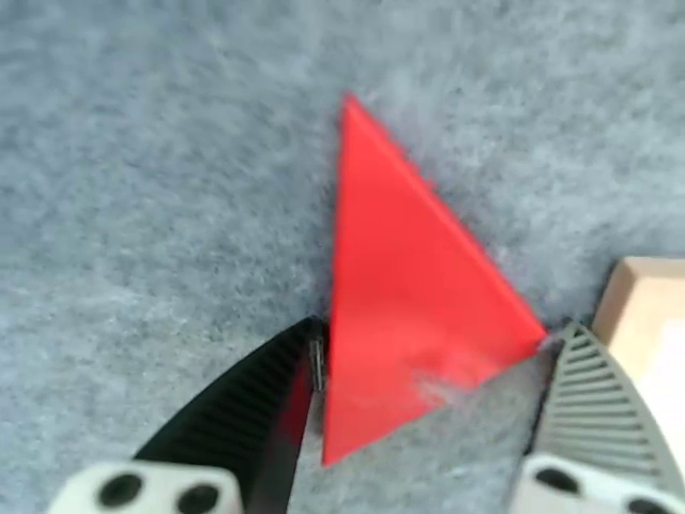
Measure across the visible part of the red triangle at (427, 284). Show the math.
Actual size: about 4.5 cm
Edges: (334, 280), (513, 289)
Apparent size = sqrt((513 - 334)^2 + (289 - 280)^2) = 179 px
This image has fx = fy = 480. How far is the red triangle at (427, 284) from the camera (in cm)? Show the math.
Depth = focal length * actual size / apparent size = 480 * 4.5 / 179 = 12.1 cm
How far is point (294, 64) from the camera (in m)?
0.104
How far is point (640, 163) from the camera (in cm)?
10.9
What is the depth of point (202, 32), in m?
0.102
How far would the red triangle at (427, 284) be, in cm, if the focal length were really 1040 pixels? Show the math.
Depth = focal length * actual size / apparent size = 1040 * 4.5 / 179 = 26.1 cm
